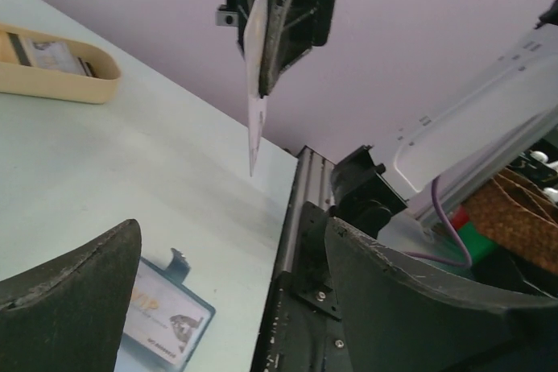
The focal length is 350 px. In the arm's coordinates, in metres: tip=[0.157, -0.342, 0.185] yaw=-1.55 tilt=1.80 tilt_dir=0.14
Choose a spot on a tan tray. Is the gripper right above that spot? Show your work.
Tan tray: pixel (30, 81)
Where the gripper would land: below the picture
Offset right in the picture ≈ -0.197 m
Offset up in the picture ≈ 0.291 m
Picture right, in the arm's axes = (cos(yaw), sin(yaw)) = (cos(-1.55), sin(-1.55)) = (0.021, -1.000)
Picture up, in the arm's axes = (-sin(yaw), cos(yaw)) = (1.000, 0.021)
Move = offset right × picture right + offset up × picture up = -0.197 × (0.021, -1.000) + 0.291 × (1.000, 0.021) = (0.287, 0.203) m
Target = tip + move = (0.157, -0.342) + (0.287, 0.203) = (0.444, -0.139) m
Length of the move = √(0.287² + 0.203²) = 0.352 m
Lined up (within 0.02 m)? 0.352 ≥ 0.02, so no
